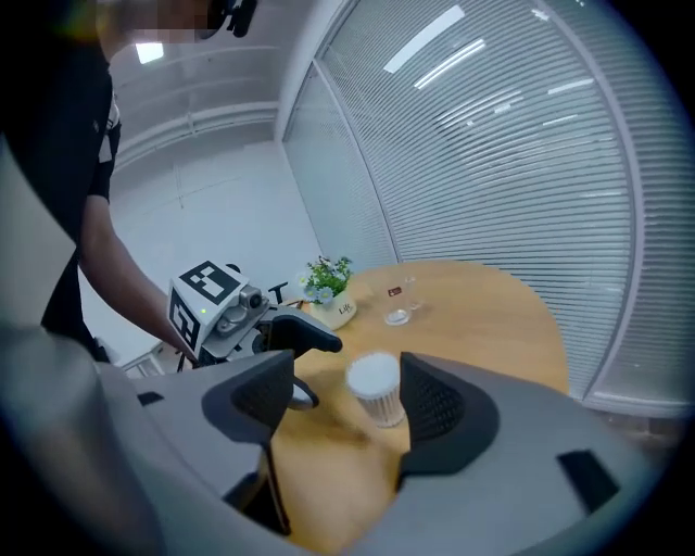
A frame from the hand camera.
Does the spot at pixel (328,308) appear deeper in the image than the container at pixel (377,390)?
Yes
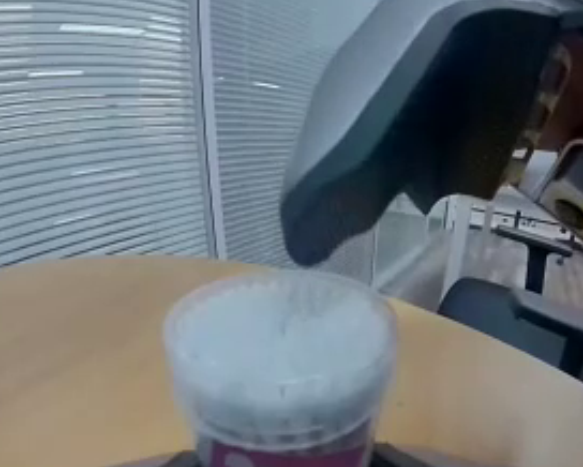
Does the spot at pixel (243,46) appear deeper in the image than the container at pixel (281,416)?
Yes
